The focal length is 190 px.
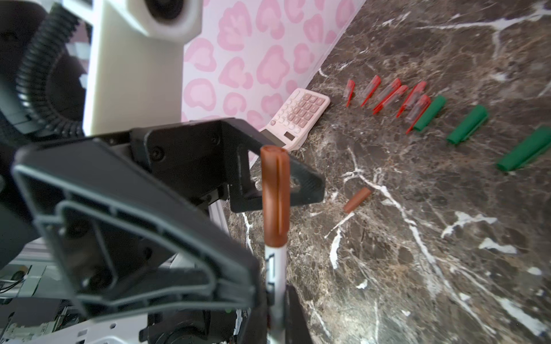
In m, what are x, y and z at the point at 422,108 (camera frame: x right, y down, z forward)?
(0.191, -0.077, 0.248)

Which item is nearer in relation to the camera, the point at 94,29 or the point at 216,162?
the point at 94,29

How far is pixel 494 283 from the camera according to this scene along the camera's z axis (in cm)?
16.5

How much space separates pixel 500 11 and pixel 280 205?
360 mm

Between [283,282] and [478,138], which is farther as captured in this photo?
[478,138]

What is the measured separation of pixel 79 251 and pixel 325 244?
270 mm

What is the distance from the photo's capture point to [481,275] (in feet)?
0.564

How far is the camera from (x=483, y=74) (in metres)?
0.220

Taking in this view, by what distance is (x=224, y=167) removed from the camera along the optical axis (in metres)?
0.143

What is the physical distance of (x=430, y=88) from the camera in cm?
25.5

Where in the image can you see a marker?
[275,268]

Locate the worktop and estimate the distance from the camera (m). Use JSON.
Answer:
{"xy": [417, 238], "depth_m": 0.212}

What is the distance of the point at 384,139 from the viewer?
275 mm

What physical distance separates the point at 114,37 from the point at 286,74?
46.9cm

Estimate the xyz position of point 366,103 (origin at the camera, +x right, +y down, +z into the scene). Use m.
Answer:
(0.152, -0.105, 0.317)

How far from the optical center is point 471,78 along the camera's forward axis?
0.743ft

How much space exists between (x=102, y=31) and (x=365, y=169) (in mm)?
291

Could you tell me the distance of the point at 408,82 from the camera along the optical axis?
10.98 inches

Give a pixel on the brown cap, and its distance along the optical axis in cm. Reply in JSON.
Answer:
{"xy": [275, 196], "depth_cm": 8.0}
